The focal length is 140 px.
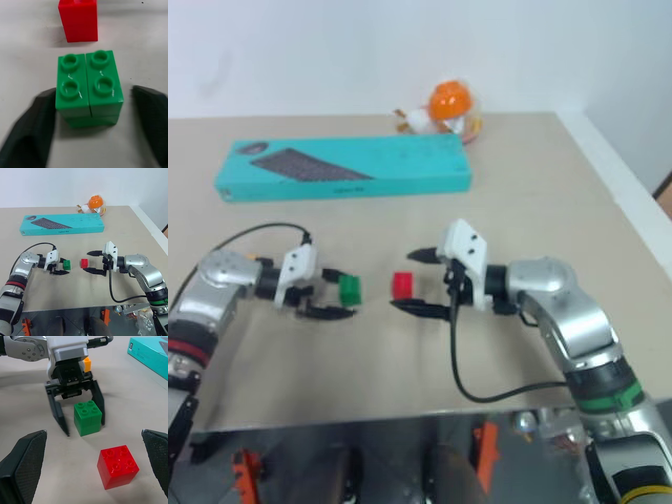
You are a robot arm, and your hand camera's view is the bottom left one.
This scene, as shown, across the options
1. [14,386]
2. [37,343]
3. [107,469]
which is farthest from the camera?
[14,386]

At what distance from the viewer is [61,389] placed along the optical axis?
8.28 inches

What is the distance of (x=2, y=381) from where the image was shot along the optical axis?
11.31 inches

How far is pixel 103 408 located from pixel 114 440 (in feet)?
0.163

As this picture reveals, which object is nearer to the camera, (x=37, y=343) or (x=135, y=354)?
(x=37, y=343)

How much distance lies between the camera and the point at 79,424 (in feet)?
0.605

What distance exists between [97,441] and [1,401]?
0.183 metres

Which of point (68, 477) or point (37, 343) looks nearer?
point (68, 477)

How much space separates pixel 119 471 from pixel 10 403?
21.3 centimetres

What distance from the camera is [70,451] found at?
0.604 feet

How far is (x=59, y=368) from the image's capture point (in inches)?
7.58

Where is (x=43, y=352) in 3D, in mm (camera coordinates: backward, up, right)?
(-236, 117, -70)

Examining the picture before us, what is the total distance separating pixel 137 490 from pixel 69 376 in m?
0.166

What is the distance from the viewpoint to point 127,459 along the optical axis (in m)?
0.133

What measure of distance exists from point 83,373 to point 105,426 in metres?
0.087

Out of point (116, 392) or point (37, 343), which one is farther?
point (116, 392)

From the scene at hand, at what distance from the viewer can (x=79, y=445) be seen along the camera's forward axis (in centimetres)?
19.2

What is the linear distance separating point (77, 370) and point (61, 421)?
0.077m

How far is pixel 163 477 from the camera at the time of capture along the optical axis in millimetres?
77

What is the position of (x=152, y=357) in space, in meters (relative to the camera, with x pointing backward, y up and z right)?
(-0.356, 0.161, 0.175)

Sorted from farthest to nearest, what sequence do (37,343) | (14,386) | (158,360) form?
1. (158,360)
2. (14,386)
3. (37,343)

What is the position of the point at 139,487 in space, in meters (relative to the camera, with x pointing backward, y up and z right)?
(-0.156, -0.076, 0.063)

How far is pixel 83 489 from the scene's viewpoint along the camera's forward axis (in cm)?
15.2
